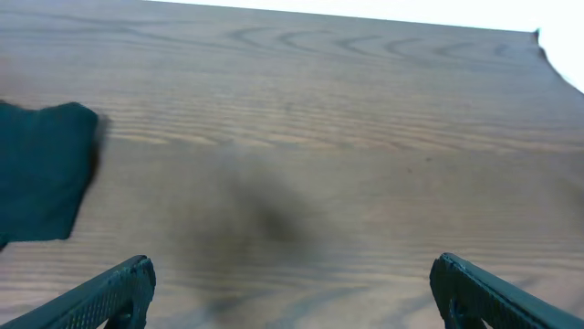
What is the forward (approach-axis) distance from the jaw tips to the black fabric at (46, 135)?
=> roughly 8.7 inches
Compared with the jaws, is the black fabric at (46, 135) on the left or the right?
=> left
